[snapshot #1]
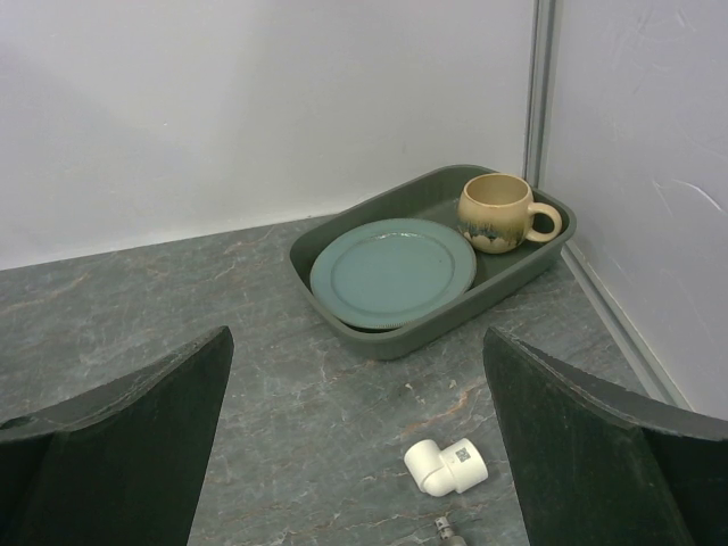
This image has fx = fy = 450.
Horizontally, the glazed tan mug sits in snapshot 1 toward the right.
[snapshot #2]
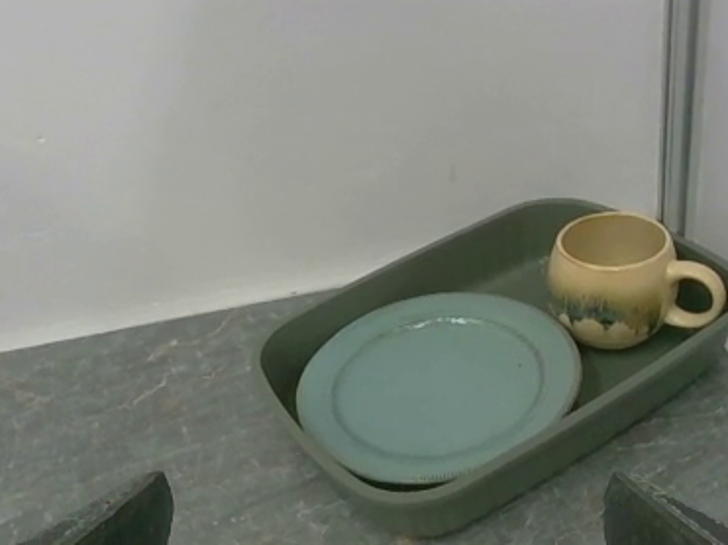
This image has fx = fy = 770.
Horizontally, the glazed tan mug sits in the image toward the right.
